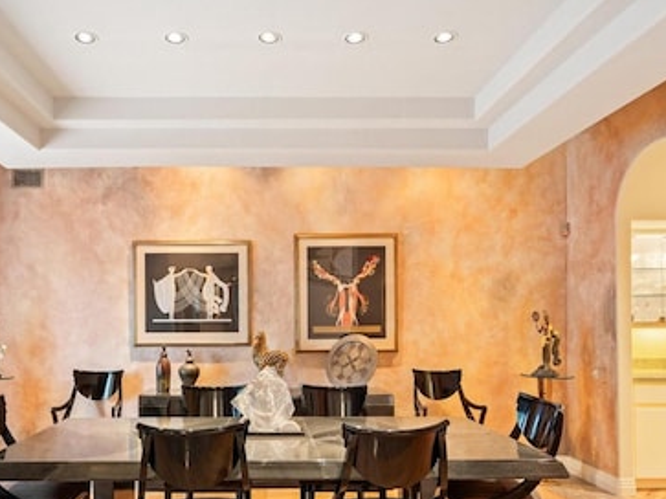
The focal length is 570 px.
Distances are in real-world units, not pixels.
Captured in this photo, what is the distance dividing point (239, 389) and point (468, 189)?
2950 mm

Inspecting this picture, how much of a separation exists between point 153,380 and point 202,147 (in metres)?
2.17

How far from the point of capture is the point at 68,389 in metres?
4.75

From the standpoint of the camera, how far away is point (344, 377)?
3.79 meters

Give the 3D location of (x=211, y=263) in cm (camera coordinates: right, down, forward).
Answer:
(-110, 13, 500)

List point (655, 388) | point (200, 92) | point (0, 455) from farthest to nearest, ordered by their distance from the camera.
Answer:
1. point (655, 388)
2. point (200, 92)
3. point (0, 455)

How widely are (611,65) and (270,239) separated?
289 cm

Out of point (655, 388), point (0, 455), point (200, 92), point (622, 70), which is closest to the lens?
point (0, 455)

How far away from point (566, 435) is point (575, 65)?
3.29m

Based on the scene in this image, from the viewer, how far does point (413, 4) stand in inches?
118

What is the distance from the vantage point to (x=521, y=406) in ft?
11.0

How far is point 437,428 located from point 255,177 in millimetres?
3404

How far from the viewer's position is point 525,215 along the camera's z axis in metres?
5.40

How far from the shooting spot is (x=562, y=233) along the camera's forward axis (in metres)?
5.40

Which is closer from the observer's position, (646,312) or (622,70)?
(622,70)

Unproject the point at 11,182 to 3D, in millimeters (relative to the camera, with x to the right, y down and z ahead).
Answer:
(-2910, -605, 4880)

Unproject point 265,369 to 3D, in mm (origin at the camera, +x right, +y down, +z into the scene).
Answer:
(-375, 653, 2975)

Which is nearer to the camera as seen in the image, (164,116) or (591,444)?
(164,116)

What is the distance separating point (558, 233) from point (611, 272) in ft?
2.46

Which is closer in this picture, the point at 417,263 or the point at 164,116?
the point at 164,116

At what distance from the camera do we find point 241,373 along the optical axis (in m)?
4.97

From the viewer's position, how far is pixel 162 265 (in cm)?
495

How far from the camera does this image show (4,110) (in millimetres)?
3374
